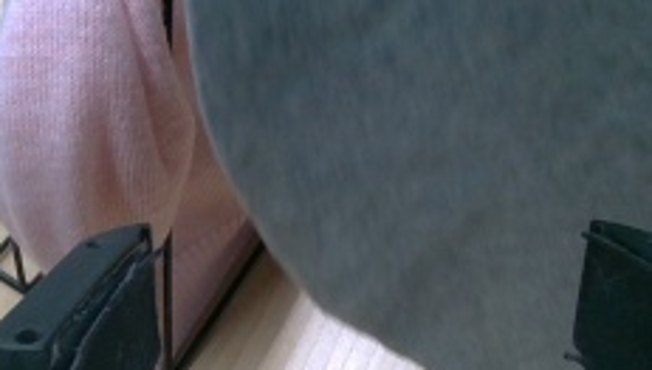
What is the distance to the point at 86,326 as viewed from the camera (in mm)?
72

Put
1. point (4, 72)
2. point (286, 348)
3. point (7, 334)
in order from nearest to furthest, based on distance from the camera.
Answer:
point (7, 334) → point (4, 72) → point (286, 348)

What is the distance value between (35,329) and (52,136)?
0.10m

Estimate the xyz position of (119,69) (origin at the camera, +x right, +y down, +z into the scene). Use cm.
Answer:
(-5.2, -2.9, 15.4)

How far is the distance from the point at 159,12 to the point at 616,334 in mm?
129

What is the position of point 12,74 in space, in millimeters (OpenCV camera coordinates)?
(-78, -27, 151)

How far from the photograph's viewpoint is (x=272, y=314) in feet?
0.95

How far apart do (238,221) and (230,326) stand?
0.05 meters

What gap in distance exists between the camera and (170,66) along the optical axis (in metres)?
0.17

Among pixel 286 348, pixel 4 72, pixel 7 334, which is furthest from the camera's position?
pixel 286 348

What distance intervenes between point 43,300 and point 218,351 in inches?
8.55

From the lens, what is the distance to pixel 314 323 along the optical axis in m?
0.28

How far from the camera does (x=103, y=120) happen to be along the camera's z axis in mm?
157

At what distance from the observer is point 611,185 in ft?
0.47

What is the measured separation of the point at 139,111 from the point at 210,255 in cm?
11.5

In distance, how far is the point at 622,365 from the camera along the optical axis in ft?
0.30

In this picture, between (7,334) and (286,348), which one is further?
(286,348)

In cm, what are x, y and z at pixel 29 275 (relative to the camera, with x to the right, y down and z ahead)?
(-15.3, 4.6, 30.7)

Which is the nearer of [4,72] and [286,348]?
[4,72]

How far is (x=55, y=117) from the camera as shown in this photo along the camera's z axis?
0.15 metres

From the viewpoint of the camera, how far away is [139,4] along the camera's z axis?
0.503ft
